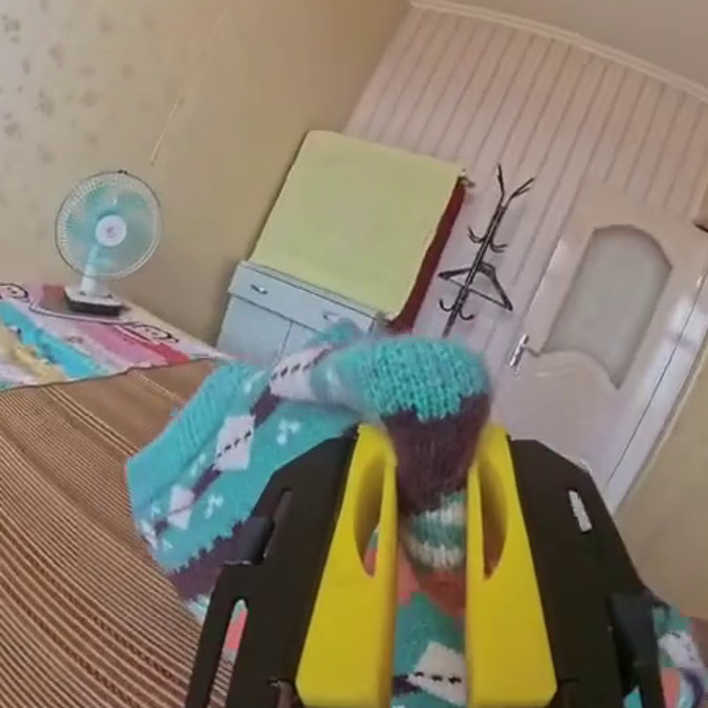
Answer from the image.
(1) The surface at column 102, row 220 — depth (cm)? Spell it out.
Solution: one hundred fifty centimetres
(2) Could you figure out which of the surface at column 542, row 410 and the surface at column 547, row 532 is farther away?
Solution: the surface at column 542, row 410
(3) Find the distance between the surface at column 364, row 250 and the camera. Give it in cm. Spell it out.
Solution: two hundred seventy centimetres
(4) What distance separates the surface at column 364, row 250 from the surface at column 102, row 220 (cm)? Spell it out.
Solution: one hundred fifty-six centimetres
(5) How far into the scene is the surface at column 388, row 176, counting from the camera (cm)? Spell it out.
Solution: two hundred sixty-five centimetres
(6) What distance is the surface at column 625, row 272 from the camera at (cm)? Spell it out.
Solution: two hundred sixty-three centimetres
(7) What's the distance from my viewpoint to the surface at column 565, row 179 (cm)? Spell it out.
Solution: two hundred seventy-four centimetres
